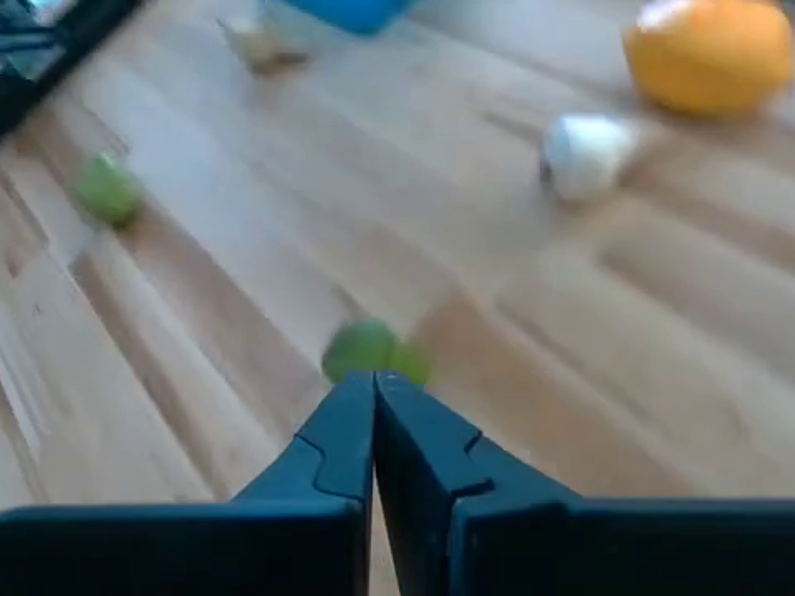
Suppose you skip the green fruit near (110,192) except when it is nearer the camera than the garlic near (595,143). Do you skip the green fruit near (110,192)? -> yes
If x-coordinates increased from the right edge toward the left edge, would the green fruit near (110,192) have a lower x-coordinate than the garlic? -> no
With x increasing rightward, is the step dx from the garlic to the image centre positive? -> no
